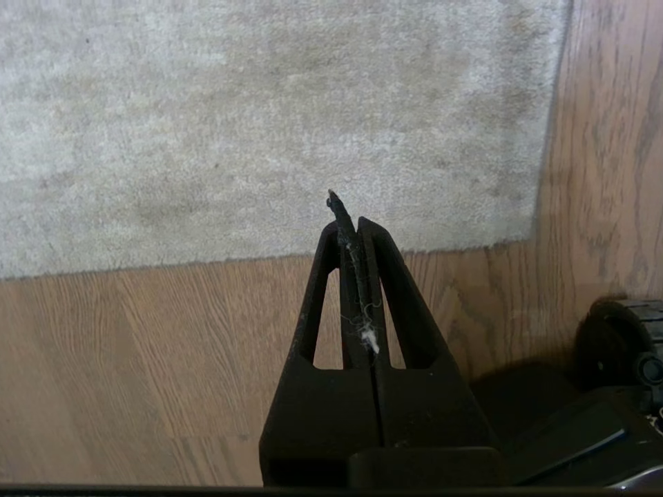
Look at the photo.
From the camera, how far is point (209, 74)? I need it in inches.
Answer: In this image, the depth of point (209, 74) is roughly 16.7 in.
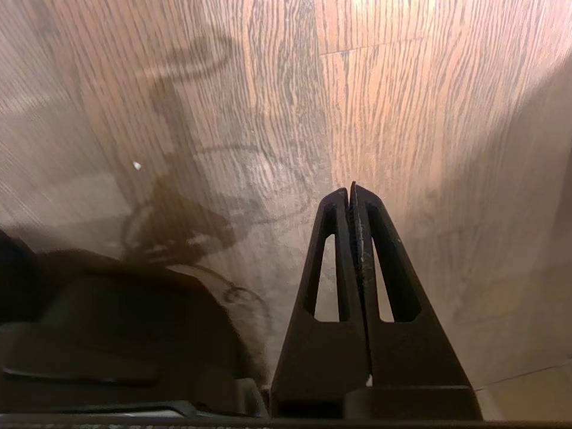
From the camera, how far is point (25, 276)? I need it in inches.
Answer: In this image, the depth of point (25, 276) is roughly 18.4 in.
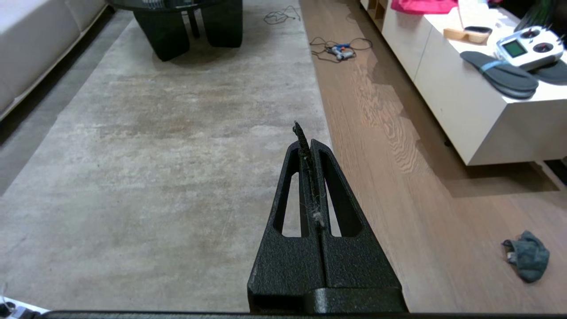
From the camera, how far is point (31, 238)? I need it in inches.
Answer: In this image, the depth of point (31, 238) is roughly 41.7 in.
